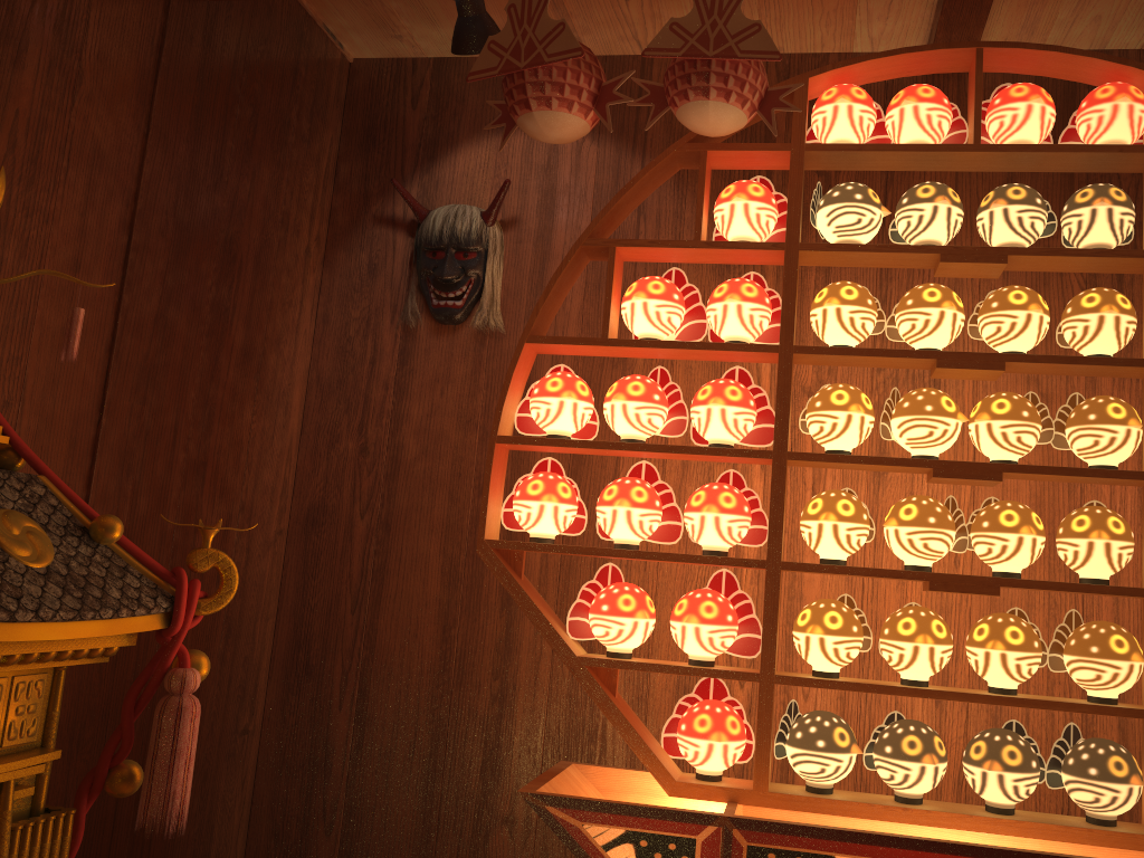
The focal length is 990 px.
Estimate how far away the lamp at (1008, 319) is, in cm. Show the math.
Edge pixels: (968, 320), (1050, 320)
Real size ≈ 16.7 cm
Apparent size = 1050 − 968 = 82 px
Distance = focal length × real size ÷ apparent size = 990 × 16.7 ÷ 82 = 201.6 cm
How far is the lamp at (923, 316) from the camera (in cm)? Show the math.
Edge pixels: (891, 315), (966, 316)
Real size ≈ 15.4 cm
Apparent size = √((966 − 891)² + (316 − 315)²) = 75 px
Distance = focal length × real size ÷ apparent size = 990 × 15.4 ÷ 75 = 203.3 cm
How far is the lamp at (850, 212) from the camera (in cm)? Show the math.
Edge pixels: (810, 212), (890, 212)
Real size ≈ 17.1 cm
Apparent size = 890 − 810 = 80 px
Distance = focal length × real size ÷ apparent size = 990 × 17.1 ÷ 80 = 211.6 cm
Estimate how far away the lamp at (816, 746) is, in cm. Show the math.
Edge pixels: (778, 727), (853, 767)
Real size ≈ 16.6 cm
Apparent size = √((853 − 778)² + (767 − 727)²) = 85 px
Distance = focal length × real size ÷ apparent size = 990 × 16.6 ÷ 85 = 193.3 cm
